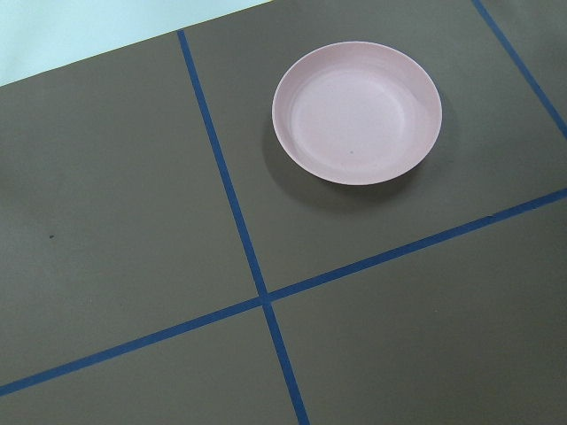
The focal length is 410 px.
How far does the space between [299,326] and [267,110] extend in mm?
275

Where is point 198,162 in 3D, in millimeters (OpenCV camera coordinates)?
(-106, -65, 516)

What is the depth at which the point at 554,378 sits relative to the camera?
408 mm

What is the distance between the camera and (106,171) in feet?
1.704

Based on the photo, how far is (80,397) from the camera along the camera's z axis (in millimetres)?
431

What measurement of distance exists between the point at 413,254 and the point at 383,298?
0.061 metres

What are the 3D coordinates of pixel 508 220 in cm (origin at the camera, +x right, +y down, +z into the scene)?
(25.5, 0.7, 46.5)

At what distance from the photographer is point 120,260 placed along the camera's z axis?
1.570ft

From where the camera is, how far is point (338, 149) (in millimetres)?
505

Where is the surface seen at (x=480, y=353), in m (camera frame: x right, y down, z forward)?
(0.202, 0.143, 0.420)

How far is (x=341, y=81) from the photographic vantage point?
0.535 m

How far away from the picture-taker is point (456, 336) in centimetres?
42.7

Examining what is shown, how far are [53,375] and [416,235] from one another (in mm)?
426

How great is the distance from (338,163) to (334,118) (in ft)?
0.207

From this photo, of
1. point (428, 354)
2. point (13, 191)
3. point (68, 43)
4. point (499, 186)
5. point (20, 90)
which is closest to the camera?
point (428, 354)

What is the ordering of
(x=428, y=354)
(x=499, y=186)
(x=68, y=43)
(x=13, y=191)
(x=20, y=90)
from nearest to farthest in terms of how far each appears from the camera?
(x=428, y=354)
(x=499, y=186)
(x=13, y=191)
(x=20, y=90)
(x=68, y=43)

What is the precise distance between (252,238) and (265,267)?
3.8cm

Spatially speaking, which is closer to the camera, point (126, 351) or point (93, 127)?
point (126, 351)

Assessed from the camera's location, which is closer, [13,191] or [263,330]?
[263,330]

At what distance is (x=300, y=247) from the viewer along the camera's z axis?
47.0 centimetres

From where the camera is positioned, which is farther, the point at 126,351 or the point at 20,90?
the point at 20,90

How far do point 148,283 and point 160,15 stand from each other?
1.339ft

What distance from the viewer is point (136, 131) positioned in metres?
0.536
